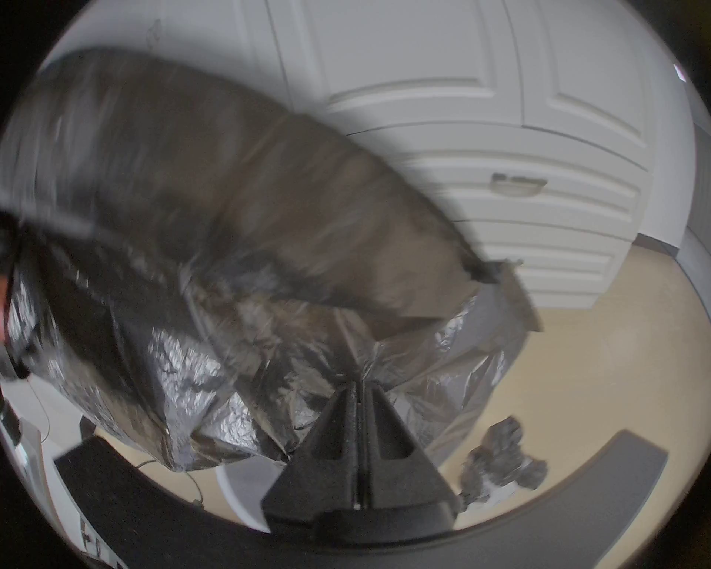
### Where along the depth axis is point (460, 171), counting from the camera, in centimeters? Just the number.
22.5

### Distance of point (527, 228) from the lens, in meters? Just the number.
0.251

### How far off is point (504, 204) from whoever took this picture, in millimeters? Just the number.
235

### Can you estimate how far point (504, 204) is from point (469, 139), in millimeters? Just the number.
112

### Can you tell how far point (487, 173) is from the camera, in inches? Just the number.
8.4

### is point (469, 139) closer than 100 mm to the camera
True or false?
False

